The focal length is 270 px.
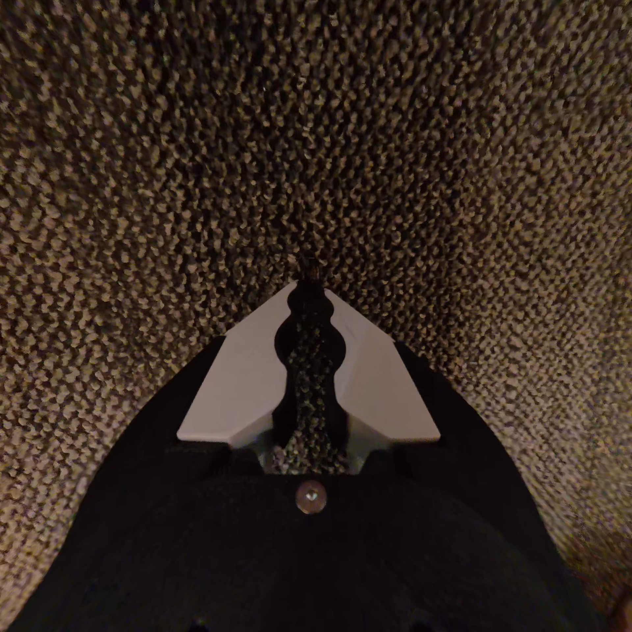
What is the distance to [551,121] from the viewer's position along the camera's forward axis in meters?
0.152

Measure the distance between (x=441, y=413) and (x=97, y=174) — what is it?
0.177 metres

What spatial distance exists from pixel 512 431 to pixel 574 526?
0.134 m

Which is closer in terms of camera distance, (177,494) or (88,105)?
(177,494)

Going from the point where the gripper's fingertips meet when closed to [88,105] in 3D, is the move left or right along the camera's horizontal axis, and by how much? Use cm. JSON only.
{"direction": "left", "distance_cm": 10.4}

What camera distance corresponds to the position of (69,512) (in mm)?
167

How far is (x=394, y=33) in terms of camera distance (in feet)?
0.431

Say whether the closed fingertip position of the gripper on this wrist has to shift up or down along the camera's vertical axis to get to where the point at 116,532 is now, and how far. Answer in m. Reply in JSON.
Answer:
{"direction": "down", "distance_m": 0.054}

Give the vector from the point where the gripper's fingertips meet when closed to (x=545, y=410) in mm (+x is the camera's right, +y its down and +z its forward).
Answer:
(174, 86, 49)

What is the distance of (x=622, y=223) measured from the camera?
0.568 ft

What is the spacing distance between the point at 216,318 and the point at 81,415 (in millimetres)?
96

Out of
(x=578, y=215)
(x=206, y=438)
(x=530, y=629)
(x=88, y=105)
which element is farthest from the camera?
(x=578, y=215)

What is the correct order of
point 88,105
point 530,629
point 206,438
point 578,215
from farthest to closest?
1. point 578,215
2. point 88,105
3. point 206,438
4. point 530,629

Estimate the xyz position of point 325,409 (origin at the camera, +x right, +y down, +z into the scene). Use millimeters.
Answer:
(6, 62, 176)

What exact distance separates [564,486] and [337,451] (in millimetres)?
204

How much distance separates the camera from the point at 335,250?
0.501ft

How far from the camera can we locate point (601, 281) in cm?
18.2

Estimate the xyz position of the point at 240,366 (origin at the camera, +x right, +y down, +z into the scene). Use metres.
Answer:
(-0.024, 0.016, 0.084)

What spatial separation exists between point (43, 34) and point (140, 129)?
47mm

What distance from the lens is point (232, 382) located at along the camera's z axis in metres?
0.079

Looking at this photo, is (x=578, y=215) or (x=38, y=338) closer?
(x=38, y=338)

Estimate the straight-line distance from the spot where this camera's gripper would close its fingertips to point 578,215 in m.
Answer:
0.174

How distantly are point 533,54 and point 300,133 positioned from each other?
0.133m

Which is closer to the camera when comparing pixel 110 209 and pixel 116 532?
pixel 116 532

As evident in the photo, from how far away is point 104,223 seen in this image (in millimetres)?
133

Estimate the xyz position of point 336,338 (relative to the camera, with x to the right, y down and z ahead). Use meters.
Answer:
(0.008, 0.009, 0.103)

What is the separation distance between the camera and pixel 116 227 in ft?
0.441
